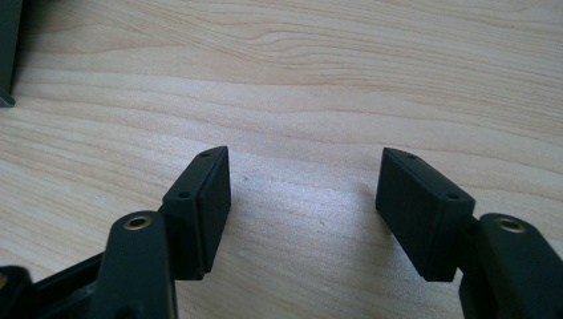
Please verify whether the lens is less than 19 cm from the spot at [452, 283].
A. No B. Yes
B

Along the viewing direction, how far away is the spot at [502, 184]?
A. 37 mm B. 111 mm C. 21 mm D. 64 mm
B

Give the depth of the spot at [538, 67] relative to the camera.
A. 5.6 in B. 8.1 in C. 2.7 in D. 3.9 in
A

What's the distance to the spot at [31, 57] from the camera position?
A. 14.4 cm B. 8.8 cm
A

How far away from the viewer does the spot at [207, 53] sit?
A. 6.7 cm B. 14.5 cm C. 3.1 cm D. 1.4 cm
B

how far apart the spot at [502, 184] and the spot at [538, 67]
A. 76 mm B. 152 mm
A

